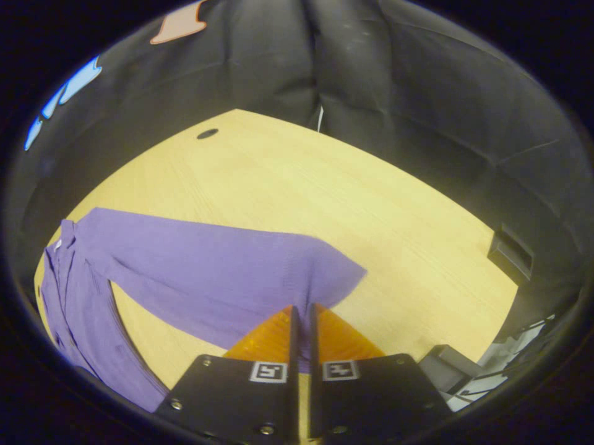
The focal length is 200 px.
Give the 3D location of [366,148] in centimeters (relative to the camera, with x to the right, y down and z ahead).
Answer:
(22.4, -27.7, 57.4)

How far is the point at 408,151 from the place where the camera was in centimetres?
51.9

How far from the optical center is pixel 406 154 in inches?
20.71

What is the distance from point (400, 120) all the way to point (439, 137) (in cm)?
14.3

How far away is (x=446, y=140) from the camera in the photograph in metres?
0.40

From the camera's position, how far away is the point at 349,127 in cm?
52.8

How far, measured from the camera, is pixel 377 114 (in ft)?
1.65

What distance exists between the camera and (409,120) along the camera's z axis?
462mm

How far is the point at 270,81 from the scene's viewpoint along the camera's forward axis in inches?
14.43

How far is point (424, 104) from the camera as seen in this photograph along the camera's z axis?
0.39m

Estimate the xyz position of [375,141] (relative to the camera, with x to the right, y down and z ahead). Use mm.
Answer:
(252, -298, 555)

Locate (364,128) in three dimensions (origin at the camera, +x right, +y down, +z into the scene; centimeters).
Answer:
(20.8, -33.6, 53.3)

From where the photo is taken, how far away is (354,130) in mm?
535

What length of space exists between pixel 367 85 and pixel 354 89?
51mm

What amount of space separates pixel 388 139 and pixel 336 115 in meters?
0.19
